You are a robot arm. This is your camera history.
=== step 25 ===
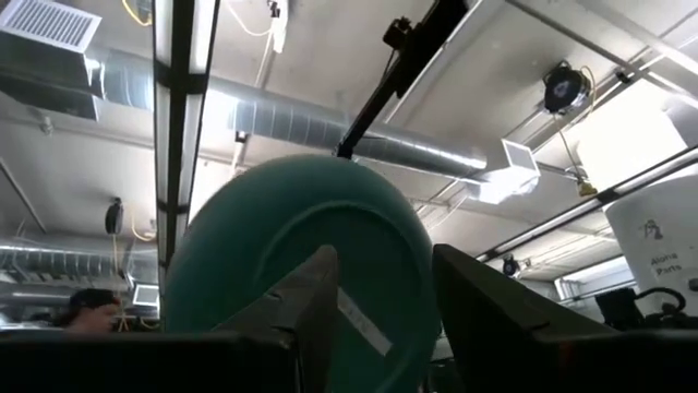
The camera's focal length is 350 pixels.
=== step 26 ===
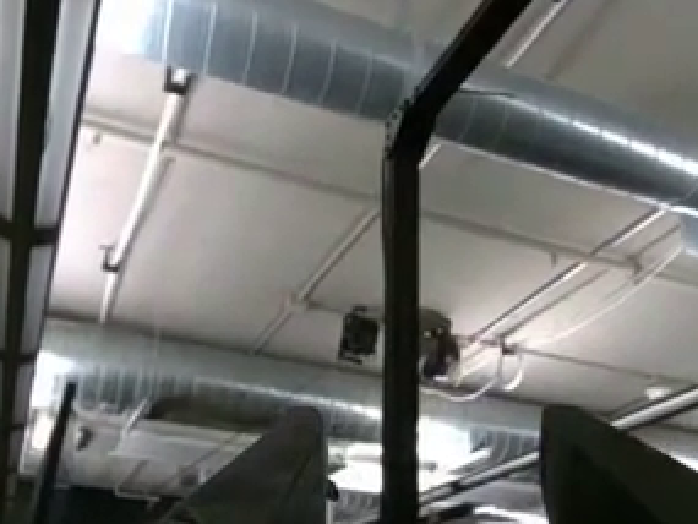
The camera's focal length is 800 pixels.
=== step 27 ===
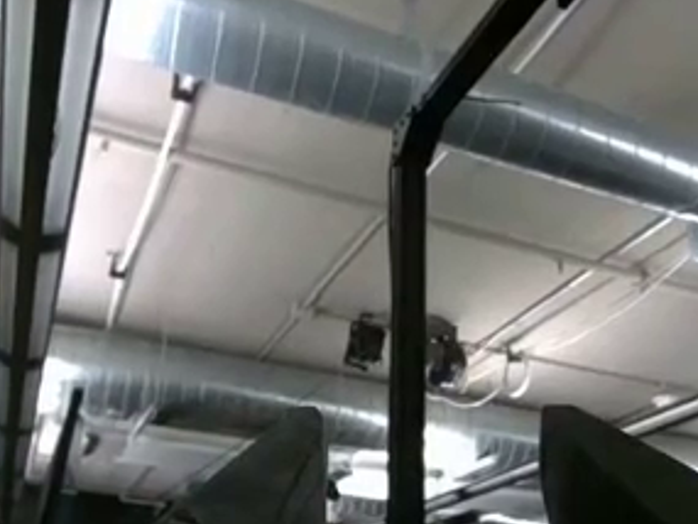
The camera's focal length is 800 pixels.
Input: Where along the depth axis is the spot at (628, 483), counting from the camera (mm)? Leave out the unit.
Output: 79
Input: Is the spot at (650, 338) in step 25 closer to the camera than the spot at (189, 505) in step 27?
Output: Yes.
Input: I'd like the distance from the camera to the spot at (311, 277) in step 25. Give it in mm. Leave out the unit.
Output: 80
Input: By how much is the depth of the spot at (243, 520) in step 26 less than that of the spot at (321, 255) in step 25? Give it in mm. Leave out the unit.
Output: 25
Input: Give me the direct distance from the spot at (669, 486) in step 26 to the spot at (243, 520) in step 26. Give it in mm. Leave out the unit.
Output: 42
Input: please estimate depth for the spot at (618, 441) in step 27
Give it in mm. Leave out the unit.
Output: 89
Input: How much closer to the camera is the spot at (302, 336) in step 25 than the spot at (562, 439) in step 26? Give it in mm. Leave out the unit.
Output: 34
